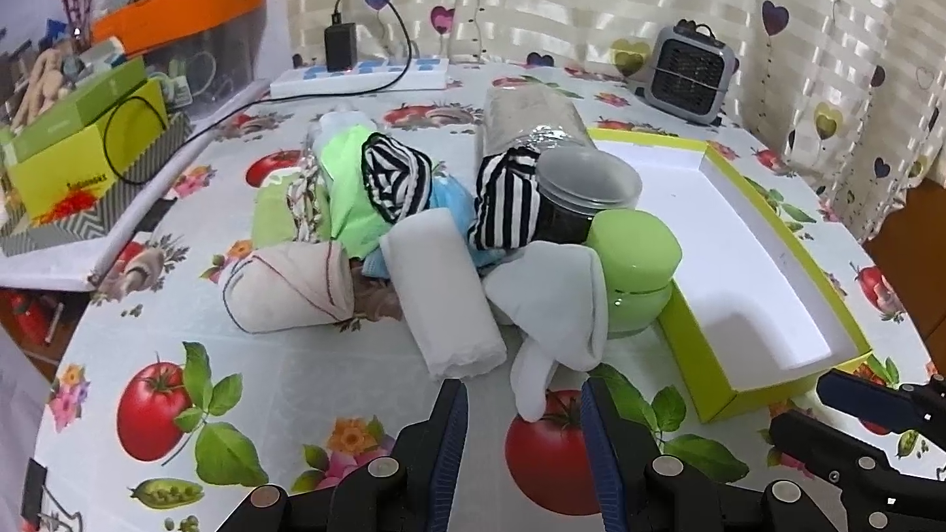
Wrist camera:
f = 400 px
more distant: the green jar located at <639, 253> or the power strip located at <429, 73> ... the power strip
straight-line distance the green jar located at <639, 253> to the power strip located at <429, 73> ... 42.0 cm
